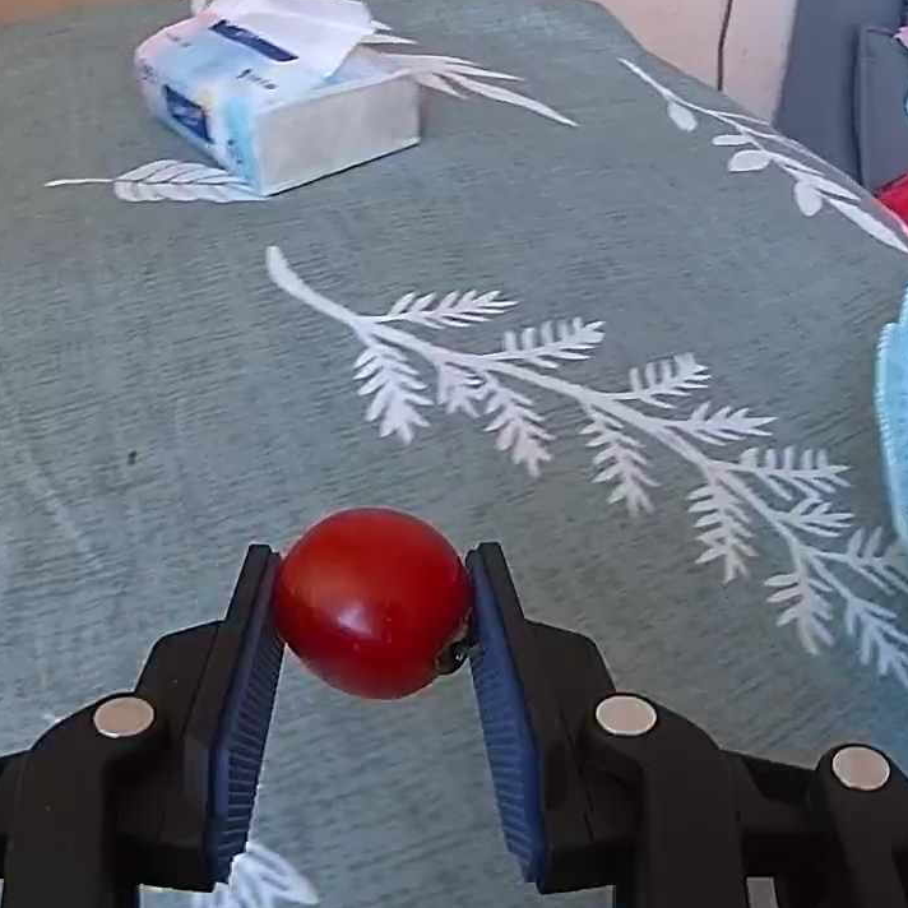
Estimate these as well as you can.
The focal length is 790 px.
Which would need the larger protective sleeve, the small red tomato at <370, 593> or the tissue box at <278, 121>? The tissue box
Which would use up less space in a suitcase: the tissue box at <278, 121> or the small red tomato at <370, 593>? The small red tomato
